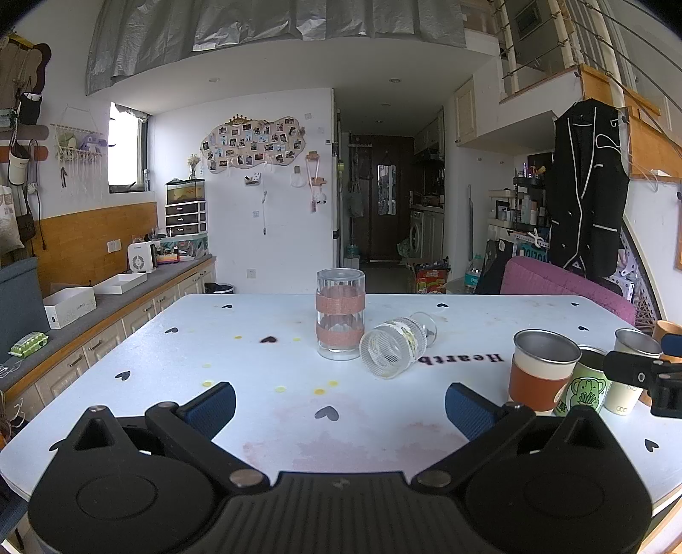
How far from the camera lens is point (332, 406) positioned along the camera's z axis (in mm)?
371

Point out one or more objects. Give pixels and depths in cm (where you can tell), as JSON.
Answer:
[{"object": "white steel-lined cup", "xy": [622, 399]}, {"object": "stemmed ribbed glass cup", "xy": [394, 345]}, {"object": "brown sleeve", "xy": [531, 390], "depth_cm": 28.0}, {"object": "pale table", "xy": [127, 341], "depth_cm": 51.8}, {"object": "green elephant-print cup", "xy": [584, 381], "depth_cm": 27.9}]

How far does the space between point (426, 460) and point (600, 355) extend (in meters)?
0.268

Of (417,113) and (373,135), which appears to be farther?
(373,135)

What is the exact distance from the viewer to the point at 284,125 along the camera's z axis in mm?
2250

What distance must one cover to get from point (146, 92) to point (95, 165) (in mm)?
661

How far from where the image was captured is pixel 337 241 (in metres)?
2.729

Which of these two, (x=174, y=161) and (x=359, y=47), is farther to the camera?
(x=174, y=161)

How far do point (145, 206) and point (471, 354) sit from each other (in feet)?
9.145

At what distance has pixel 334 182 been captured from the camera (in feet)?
7.961

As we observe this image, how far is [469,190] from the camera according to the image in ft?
7.468

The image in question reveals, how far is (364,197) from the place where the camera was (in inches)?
169.01

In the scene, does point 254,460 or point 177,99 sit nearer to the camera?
point 254,460

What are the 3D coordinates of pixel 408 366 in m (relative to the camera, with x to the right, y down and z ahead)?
(0.093, 0.075, 0.422)

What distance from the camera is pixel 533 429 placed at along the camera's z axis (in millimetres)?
80

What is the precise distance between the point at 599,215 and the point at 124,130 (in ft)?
10.278

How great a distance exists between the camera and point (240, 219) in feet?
8.237

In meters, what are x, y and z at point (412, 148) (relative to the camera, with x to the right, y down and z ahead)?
(1.036, -2.327, 4.070)
